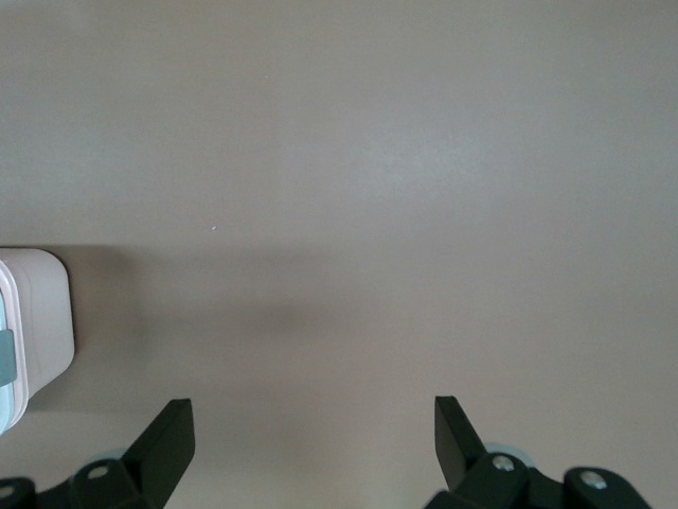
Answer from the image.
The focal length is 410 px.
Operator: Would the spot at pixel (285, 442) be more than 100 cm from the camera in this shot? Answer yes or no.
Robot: No.
